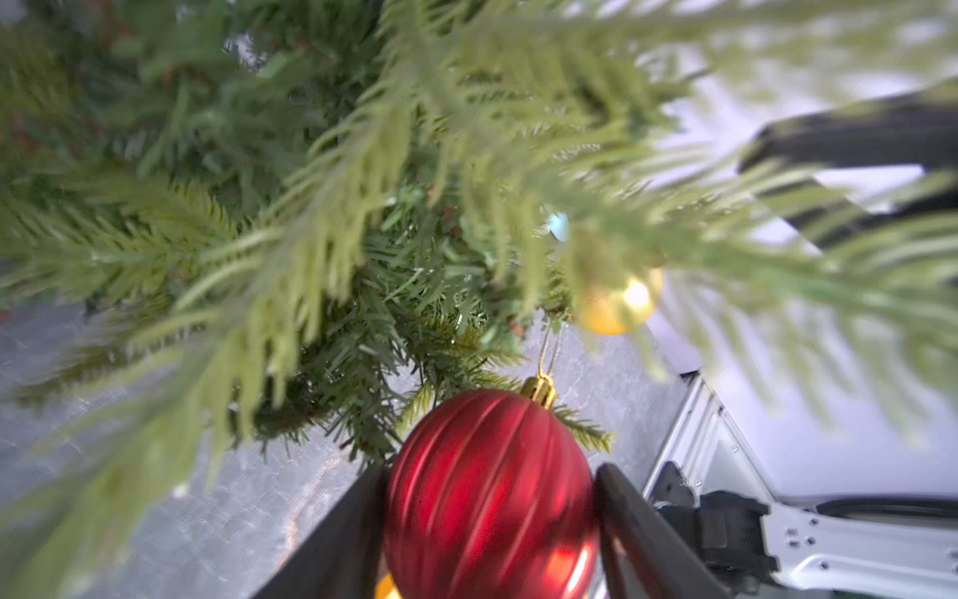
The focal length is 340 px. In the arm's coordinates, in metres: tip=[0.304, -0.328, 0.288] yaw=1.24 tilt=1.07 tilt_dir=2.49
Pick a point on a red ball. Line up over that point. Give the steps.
Red ball: pixel (486, 492)
Spot straight below the gripper: (483, 485)
Offset right in the picture ≈ -0.012 m
Offset up in the picture ≈ -0.002 m
Picture right, in the arm's axes = (cos(yaw), sin(yaw)) = (cos(1.24), sin(1.24)) = (0.325, 0.946)
Picture up, in the arm's axes = (-sin(yaw), cos(yaw)) = (-0.946, 0.325)
Move = offset right × picture right + offset up × picture up = -0.012 × (0.325, 0.946) + (-0.002) × (-0.946, 0.325) = (-0.002, -0.012) m
Goal = tip + move = (0.304, -0.328) + (-0.002, -0.012) = (0.302, -0.340) m
Length of the move = √((-0.002)² + (-0.012)²) = 0.012 m
Lined up already (within 0.02 m)? 0.012 < 0.02, so yes
